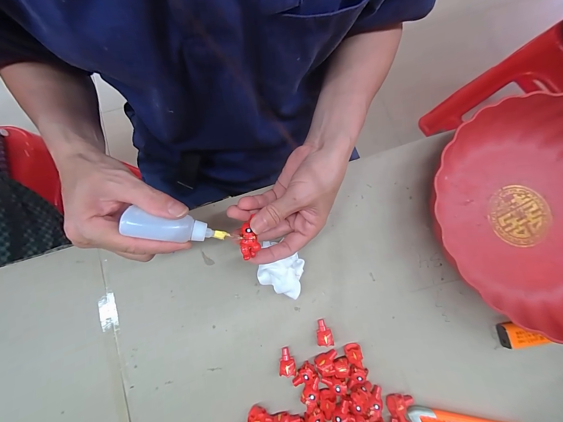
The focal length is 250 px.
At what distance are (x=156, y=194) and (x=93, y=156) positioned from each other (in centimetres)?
6.6

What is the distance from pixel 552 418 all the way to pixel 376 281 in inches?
8.64

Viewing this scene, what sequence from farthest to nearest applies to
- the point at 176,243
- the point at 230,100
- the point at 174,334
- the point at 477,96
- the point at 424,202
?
the point at 477,96, the point at 424,202, the point at 174,334, the point at 230,100, the point at 176,243

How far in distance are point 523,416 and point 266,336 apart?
0.893 ft

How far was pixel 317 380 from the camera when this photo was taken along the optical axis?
0.25 meters

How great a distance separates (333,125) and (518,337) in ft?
0.95

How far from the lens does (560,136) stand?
29.0 cm

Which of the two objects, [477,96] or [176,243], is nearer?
[176,243]

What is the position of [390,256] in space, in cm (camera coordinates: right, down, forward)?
(12.5, 5.3, 28.5)

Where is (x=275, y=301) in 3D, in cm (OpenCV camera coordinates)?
(-0.6, 10.0, 27.2)

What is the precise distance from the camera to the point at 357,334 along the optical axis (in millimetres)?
268

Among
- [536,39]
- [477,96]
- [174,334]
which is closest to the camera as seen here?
[174,334]

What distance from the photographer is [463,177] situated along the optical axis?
0.30m

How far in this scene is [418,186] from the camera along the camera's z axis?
0.30 metres

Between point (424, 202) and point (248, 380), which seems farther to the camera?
point (424, 202)

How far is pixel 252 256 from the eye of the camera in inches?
9.25

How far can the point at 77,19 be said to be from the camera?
0.524 feet

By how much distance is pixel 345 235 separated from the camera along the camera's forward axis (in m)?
0.29

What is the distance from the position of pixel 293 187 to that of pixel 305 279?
0.12 meters

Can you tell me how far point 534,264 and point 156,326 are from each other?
0.43 m

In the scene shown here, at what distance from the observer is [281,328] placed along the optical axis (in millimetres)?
268

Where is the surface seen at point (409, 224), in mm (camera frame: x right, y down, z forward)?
(151, 16, 293)

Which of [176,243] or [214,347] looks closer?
[176,243]
